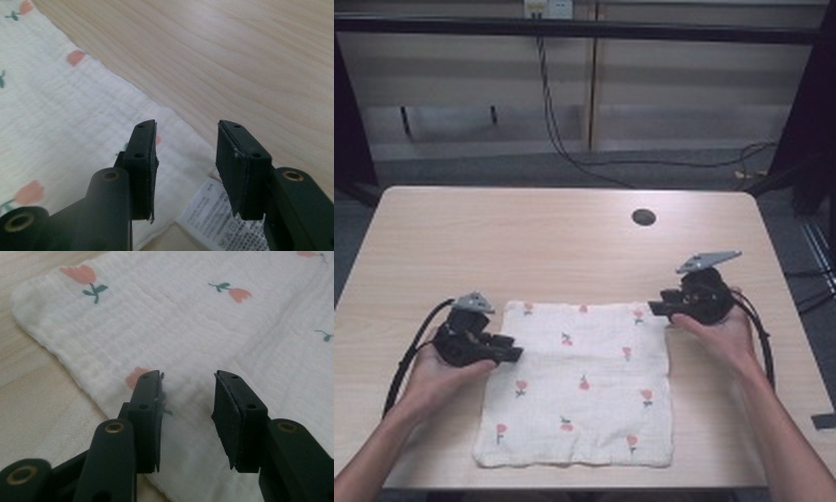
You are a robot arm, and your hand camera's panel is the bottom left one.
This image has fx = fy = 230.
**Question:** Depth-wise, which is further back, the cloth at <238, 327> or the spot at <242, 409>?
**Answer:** cloth at <238, 327>

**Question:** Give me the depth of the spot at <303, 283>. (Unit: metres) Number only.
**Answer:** 0.181

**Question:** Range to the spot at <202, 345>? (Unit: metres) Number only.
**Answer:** 0.136

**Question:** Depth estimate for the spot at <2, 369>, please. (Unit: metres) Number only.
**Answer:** 0.103

